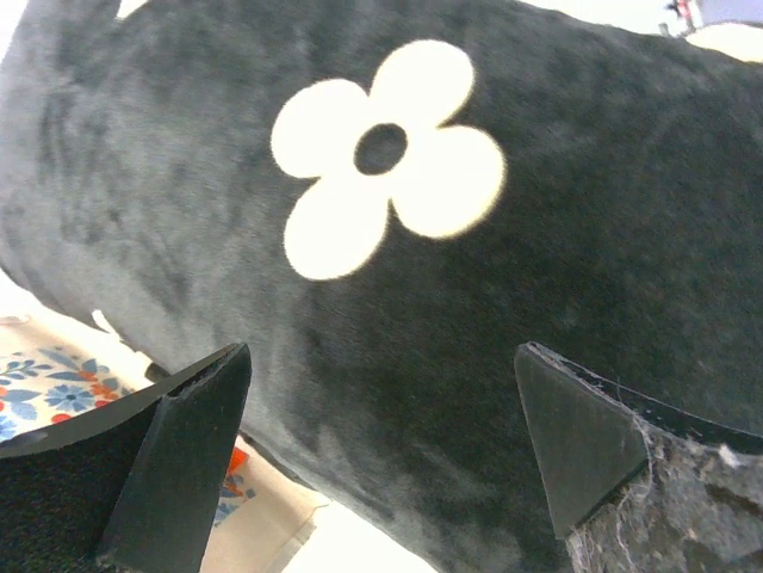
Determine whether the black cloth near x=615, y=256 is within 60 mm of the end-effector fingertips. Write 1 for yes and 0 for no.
0

